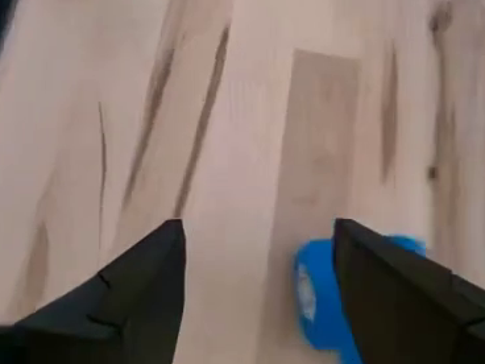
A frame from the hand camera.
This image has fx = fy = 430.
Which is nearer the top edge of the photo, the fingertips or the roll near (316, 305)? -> The fingertips.
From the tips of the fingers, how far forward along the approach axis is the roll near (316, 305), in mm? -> 70
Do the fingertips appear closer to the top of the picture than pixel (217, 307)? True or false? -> True.
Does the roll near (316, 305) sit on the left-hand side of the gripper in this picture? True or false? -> False.
